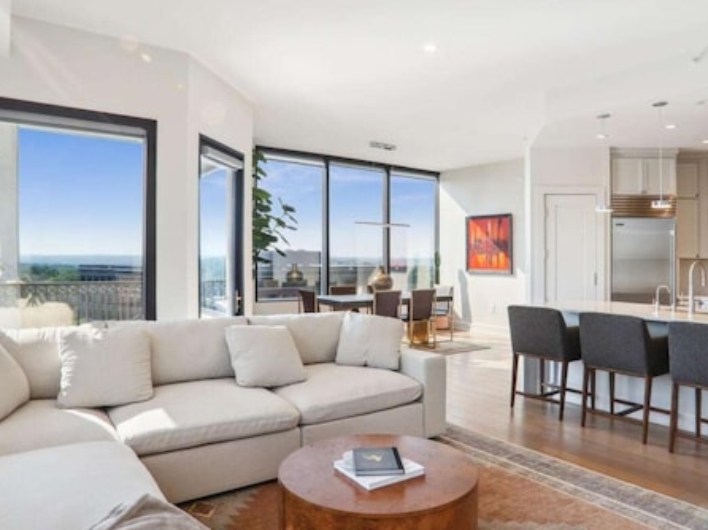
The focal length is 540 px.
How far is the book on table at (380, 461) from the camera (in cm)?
233.0
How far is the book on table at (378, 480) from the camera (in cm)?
227.5
